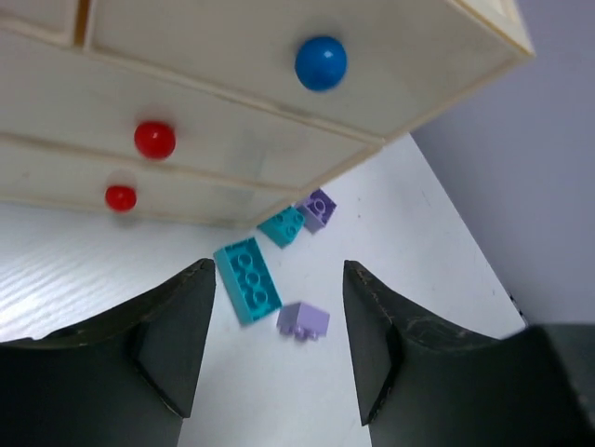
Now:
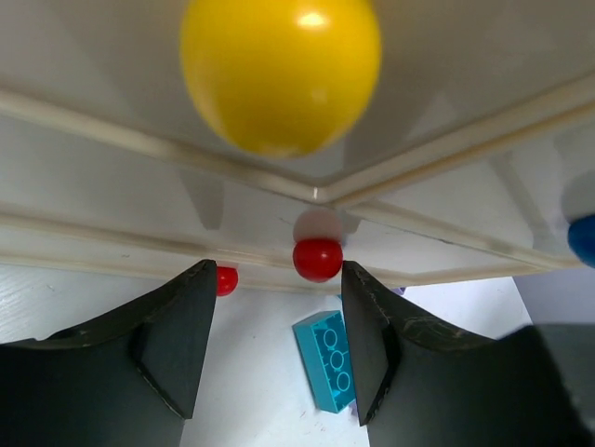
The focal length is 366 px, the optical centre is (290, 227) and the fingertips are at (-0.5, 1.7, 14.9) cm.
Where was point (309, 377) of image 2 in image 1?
[231, 298]
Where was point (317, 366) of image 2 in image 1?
[235, 286]
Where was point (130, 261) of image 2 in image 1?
[31, 183]
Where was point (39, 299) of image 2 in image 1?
out of view
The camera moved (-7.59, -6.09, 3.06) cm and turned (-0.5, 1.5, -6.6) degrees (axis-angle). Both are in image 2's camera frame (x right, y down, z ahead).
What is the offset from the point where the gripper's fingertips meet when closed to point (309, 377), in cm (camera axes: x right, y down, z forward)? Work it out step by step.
In image 1: (231, 298)
Lens distortion: small
Corrected for the turn = (231, 298) rotated by (0.5, -1.5, 6.6) degrees = (214, 287)
Parallax in x = 214 - 309 = -95 px
Pixels from centre = 214 - 290 = -76 px
Depth = (focal length * move right - pixels from centre * move ahead) / parallax = (366 * (-7.59) - (-76) * 3.06) / (-95) = (-2777.94 - (-232.56)) / (-95) = -2545.38 / (-95) = 26.8 cm
Right of the camera = (x - centre x) * depth / focal length = (309 - 290) * 26.8 / 366 = 1.4 cm
Down from the camera = (y - centre y) * depth / focal length = (377 - 227) * 26.8 / 366 = 11.0 cm
Offset = (right, down, depth) - fingertips = (1.4, 11.0, 26.8) - (-0.5, 1.7, 14.9) = (1.9, 9.3, 11.9) cm
Is that point where the fingertips would close? no
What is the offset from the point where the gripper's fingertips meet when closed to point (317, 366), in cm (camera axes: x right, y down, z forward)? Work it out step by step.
In image 1: (235, 286)
Lens distortion: small
Corrected for the turn = (235, 286) rotated by (0.5, -1.5, 6.6) degrees = (219, 276)
Parallax in x = 219 - 317 = -98 px
Pixels from centre = 219 - 290 = -71 px
Depth = (focal length * move right - pixels from centre * move ahead) / parallax = (366 * (-7.59) - (-71) * 3.06) / (-98) = (-2777.94 - (-217.26)) / (-98) = -2560.68 / (-98) = 26.1 cm
Right of the camera = (x - centre x) * depth / focal length = (317 - 290) * 26.1 / 366 = 1.9 cm
Down from the camera = (y - centre y) * depth / focal length = (366 - 227) * 26.1 / 366 = 9.9 cm
Offset = (right, down, depth) - fingertips = (1.9, 9.9, 26.1) - (-0.5, 1.7, 14.9) = (2.4, 8.2, 11.2) cm
Is that point where the fingertips would close? no
